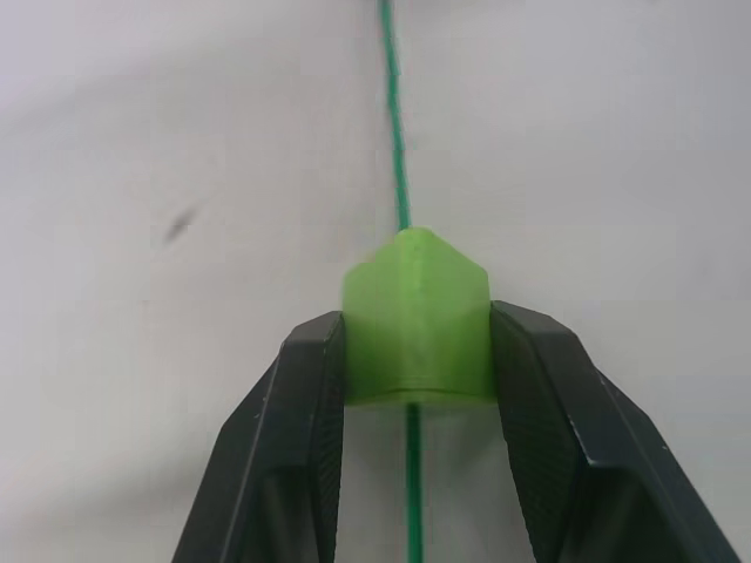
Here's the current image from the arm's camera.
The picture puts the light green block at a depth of 8.1 cm.
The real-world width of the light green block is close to 2.9 cm.
